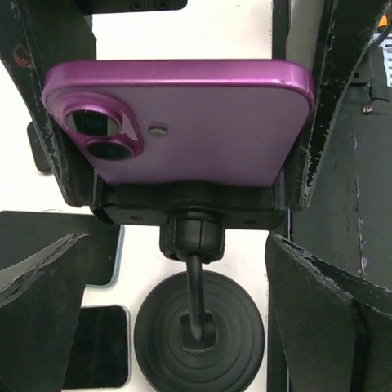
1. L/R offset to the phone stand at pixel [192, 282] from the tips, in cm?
right 0.7
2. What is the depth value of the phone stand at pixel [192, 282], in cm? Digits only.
15.2
